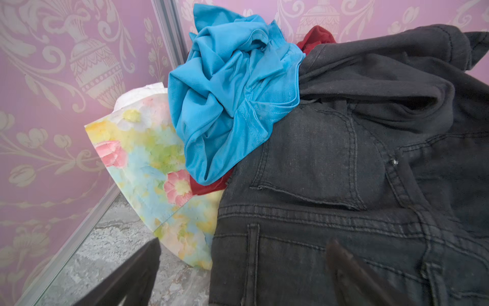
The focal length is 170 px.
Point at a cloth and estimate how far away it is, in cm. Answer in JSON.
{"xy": [233, 89], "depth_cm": 21.8}
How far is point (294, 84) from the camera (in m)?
0.205
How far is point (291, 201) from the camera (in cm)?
19.0
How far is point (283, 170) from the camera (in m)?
0.211
